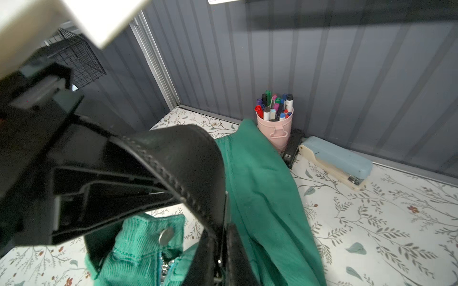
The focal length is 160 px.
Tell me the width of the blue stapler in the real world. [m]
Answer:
0.064 m
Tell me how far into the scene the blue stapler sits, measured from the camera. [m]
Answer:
0.351 m
